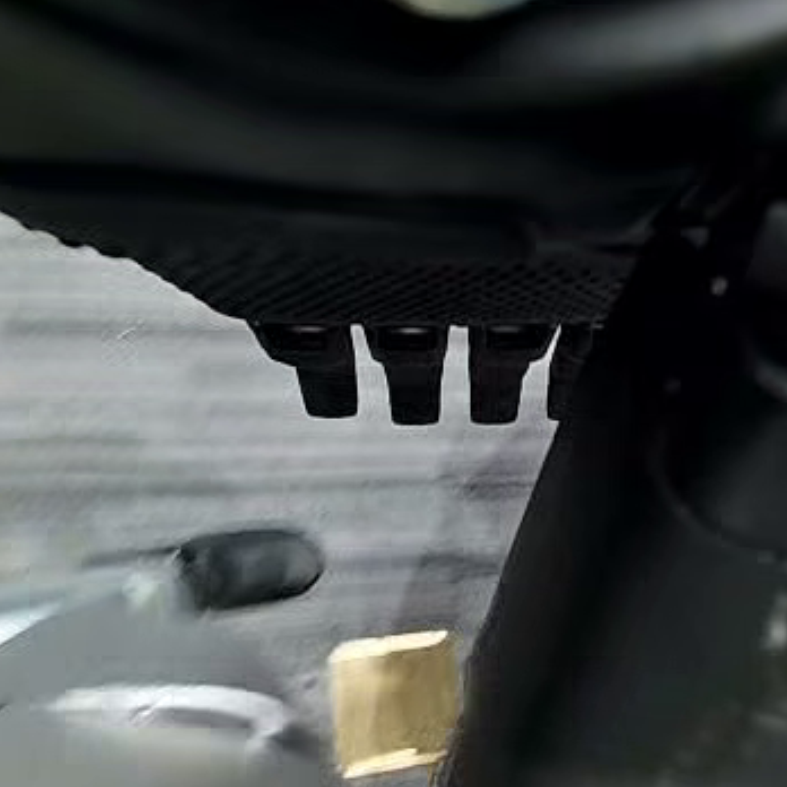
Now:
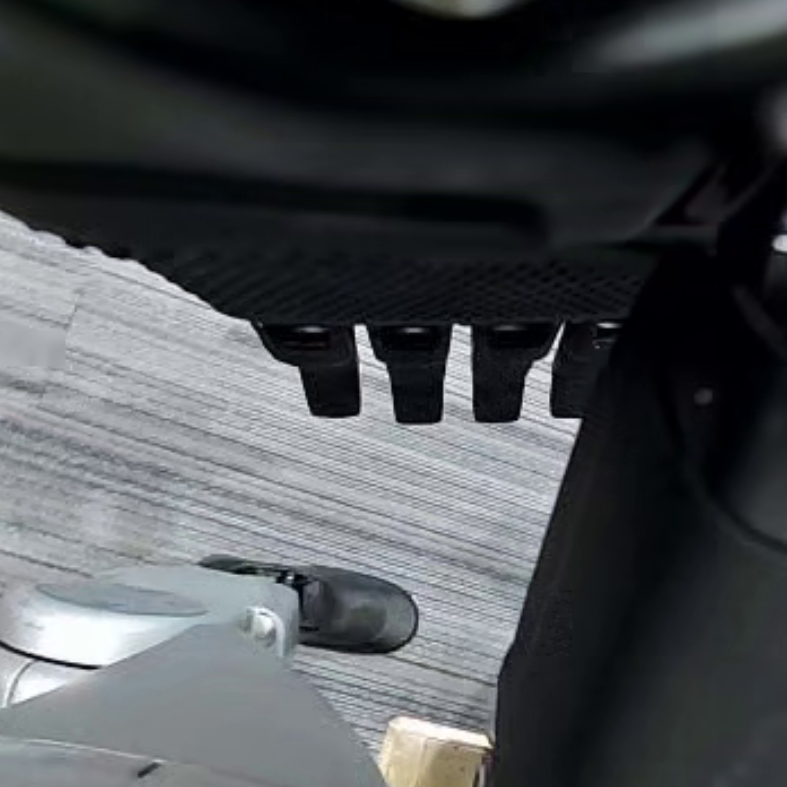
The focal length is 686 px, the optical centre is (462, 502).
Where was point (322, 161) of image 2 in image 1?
on the gripper
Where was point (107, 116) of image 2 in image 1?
on the gripper
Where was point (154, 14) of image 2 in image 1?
on the gripper
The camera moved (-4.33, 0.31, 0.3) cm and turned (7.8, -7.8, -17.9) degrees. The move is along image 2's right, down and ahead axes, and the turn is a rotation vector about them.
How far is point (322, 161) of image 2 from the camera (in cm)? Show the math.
In image 1: it moves with the camera, so can't triangulate
Depth by eye ≈ 5.2 cm
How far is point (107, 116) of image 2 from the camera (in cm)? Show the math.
In image 1: it moves with the camera, so can't triangulate
Depth by eye ≈ 4.9 cm
